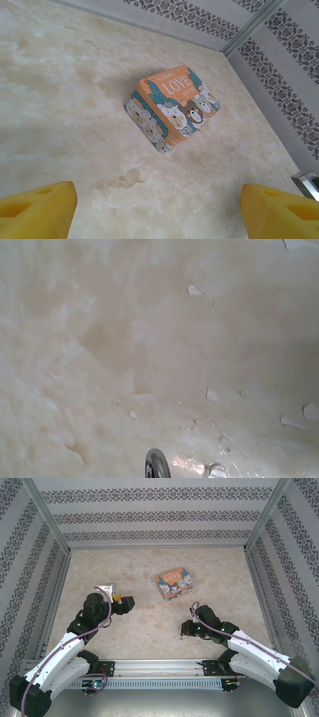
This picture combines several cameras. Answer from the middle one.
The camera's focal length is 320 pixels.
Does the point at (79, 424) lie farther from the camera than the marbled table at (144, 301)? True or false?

true

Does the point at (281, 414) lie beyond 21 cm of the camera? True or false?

false

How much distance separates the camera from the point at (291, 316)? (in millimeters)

139 mm

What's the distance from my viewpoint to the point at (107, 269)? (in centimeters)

20.7 cm

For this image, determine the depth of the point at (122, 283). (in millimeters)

199 mm

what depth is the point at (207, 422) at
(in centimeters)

16.3 cm

